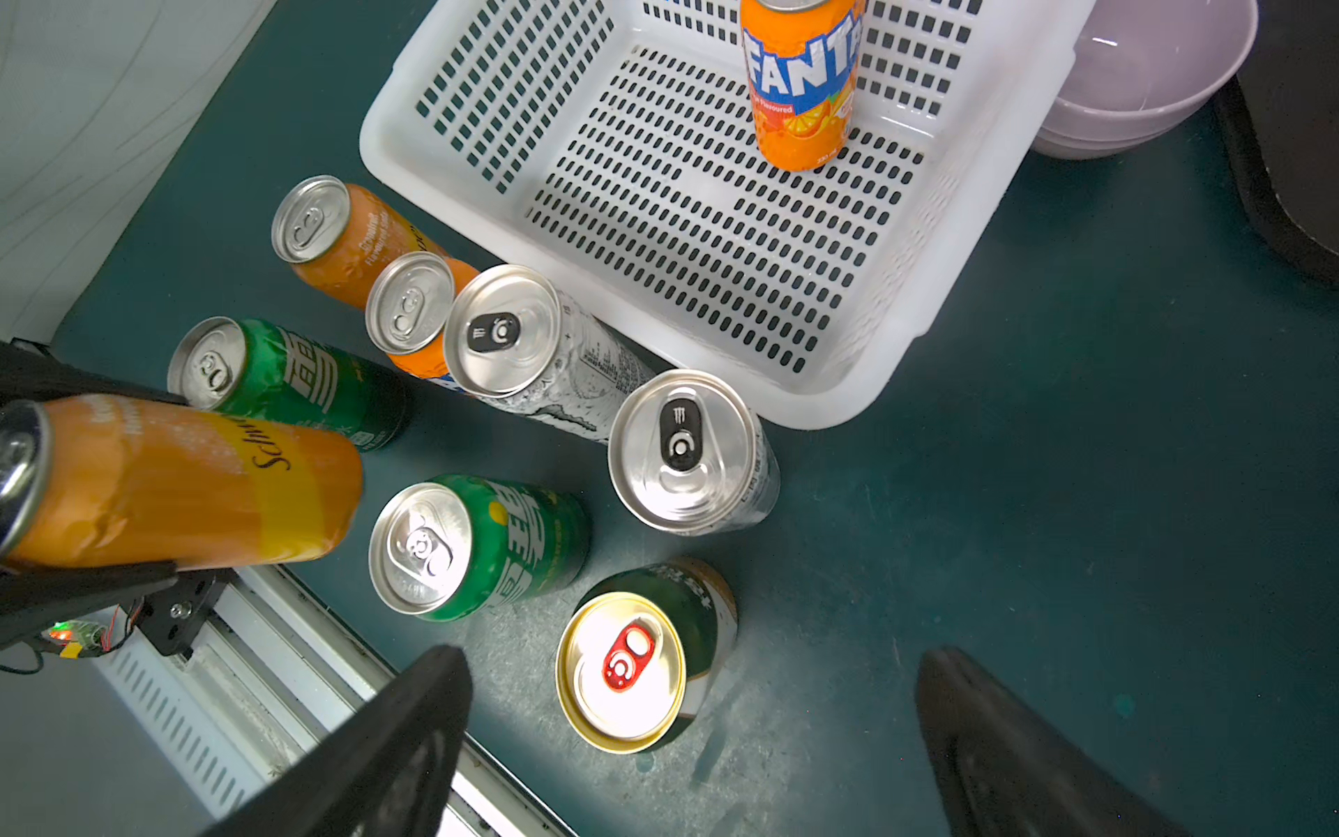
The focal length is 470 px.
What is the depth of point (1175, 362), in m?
0.270
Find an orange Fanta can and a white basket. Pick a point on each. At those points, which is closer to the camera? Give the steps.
Orange Fanta can: at (802, 36), depth: about 23.6 cm
White basket: at (560, 120), depth: about 37.5 cm
Compare the depths: 23.6 < 37.5
Closer to the camera: orange Fanta can
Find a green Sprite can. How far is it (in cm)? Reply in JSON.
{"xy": [248, 370], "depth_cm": 26.7}
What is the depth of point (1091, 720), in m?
0.241
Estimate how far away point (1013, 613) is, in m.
0.259
